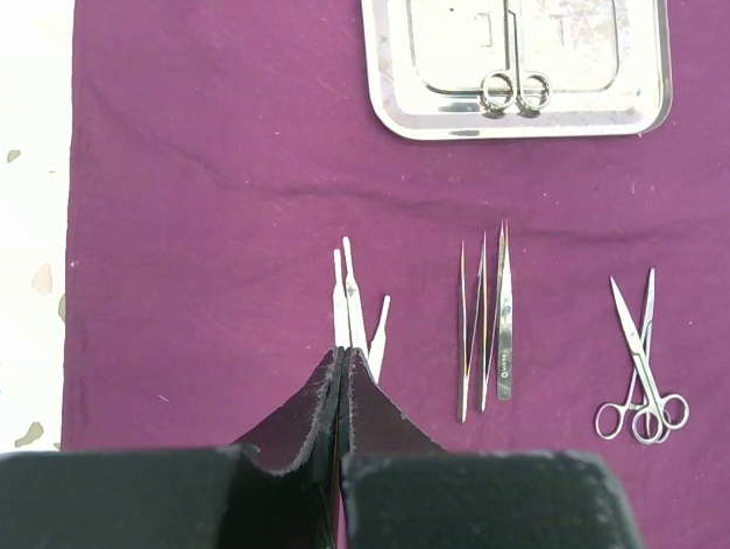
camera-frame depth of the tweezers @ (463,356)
It's roughly 33.0 cm from the lens.
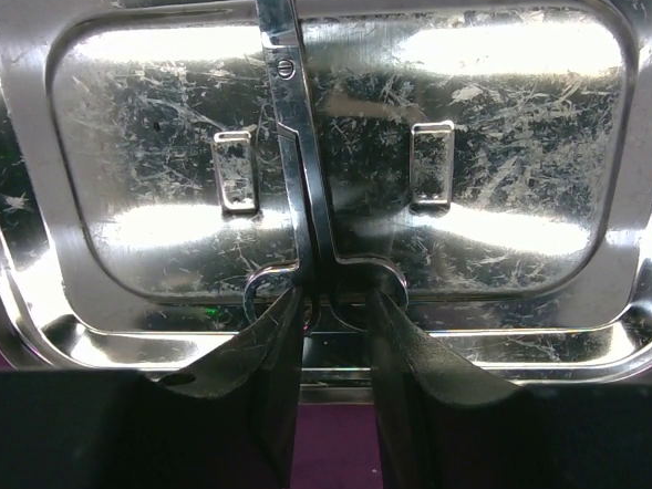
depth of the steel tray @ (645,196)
It's roughly 13.0 cm from the lens.
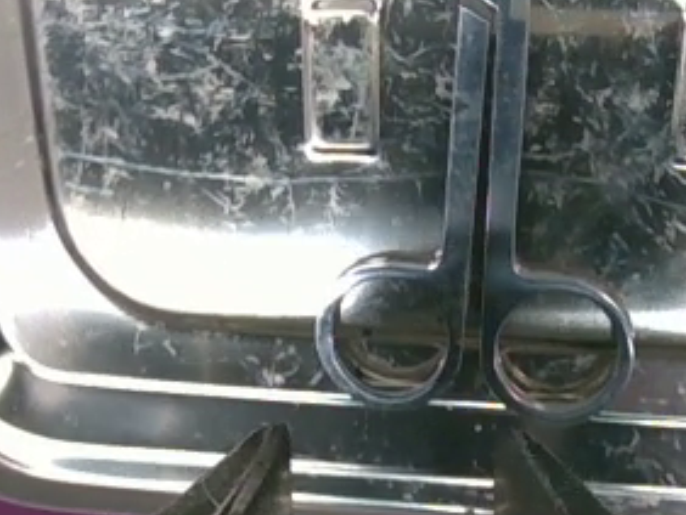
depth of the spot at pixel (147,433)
It's roughly 19.2 cm from the lens.
